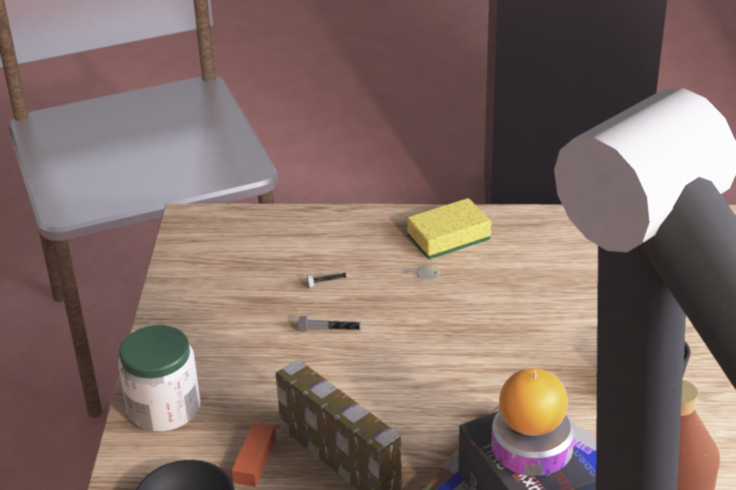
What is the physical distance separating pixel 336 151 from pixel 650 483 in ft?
7.866

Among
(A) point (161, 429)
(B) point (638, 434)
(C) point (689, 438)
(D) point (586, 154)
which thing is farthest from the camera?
(A) point (161, 429)

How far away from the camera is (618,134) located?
893 millimetres

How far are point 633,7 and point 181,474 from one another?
143.4 centimetres

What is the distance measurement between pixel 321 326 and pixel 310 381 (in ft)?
0.671

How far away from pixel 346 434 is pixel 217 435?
19.2cm

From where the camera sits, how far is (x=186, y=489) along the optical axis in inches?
61.18

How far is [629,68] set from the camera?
8.731 ft

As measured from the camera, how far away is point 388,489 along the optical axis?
1528 mm

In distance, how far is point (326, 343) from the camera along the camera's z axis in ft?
5.758

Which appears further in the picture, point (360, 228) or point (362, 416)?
point (360, 228)

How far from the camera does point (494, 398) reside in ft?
5.467

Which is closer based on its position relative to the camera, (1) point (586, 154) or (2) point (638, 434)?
(1) point (586, 154)

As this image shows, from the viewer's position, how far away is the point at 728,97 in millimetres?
3541

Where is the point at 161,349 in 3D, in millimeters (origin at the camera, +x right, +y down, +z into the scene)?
(-241, 122, 1602)

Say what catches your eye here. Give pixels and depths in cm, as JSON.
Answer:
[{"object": "block", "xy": [254, 454], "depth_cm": 157.5}, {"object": "bolt", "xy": [323, 279], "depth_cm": 184.1}]

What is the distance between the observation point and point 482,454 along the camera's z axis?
1.443 m

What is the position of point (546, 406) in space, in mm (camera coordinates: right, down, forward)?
(178, 162, 1374)
